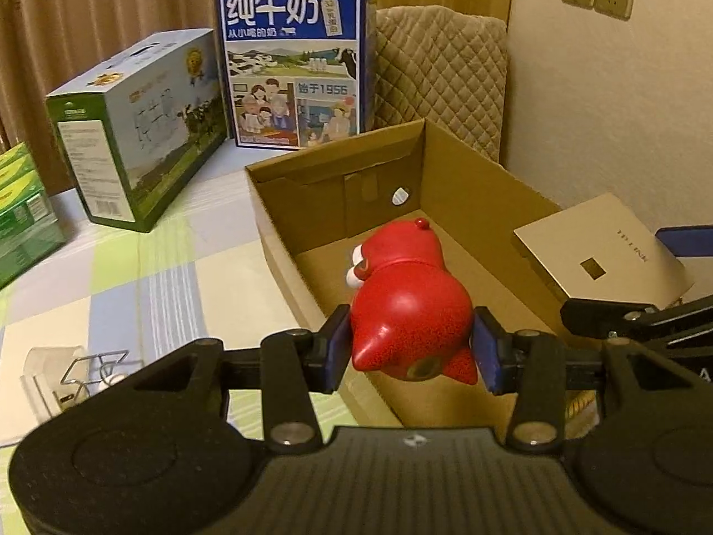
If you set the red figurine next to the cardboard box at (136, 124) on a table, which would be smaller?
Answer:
red figurine
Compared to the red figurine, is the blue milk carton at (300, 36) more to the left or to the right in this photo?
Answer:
left
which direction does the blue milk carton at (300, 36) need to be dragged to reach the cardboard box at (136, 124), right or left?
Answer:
left
